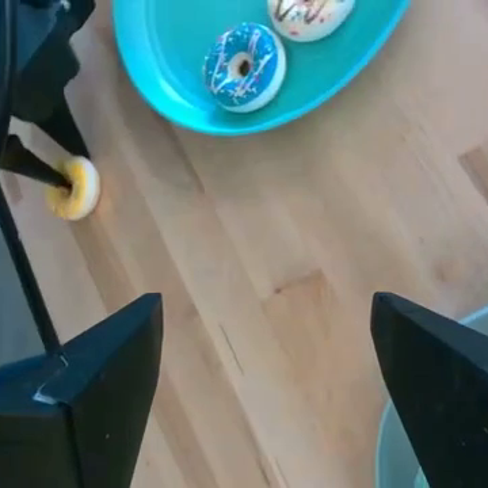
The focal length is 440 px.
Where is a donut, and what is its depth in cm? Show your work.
Position in the image: (244, 61)
Edges: (210, 92), (281, 44)
Size in pixels = √((281 − 210)² + (92 − 44)²) = 86 px
True size ≈ 4.7 cm
Depth = focal length × true size ÷ size in pixels = 440 × 4.7 ÷ 86 = 24.0 cm
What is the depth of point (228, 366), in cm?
28.0
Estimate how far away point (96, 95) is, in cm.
33.4
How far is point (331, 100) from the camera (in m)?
0.241
